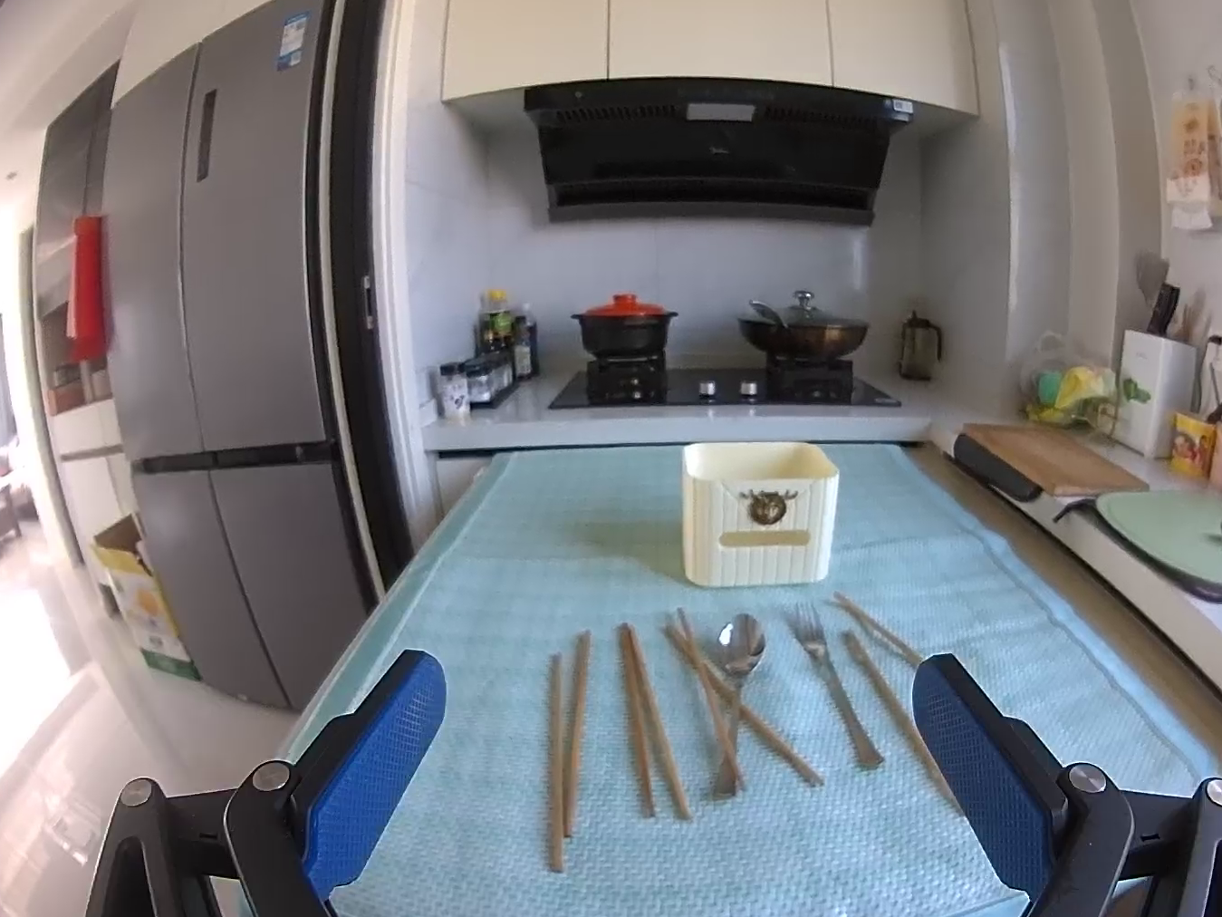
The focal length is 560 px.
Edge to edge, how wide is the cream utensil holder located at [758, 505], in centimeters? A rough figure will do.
16cm, roughly.
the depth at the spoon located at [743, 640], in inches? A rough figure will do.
Depth: 19in.
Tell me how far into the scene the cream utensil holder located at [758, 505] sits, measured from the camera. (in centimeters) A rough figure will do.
About 56cm.
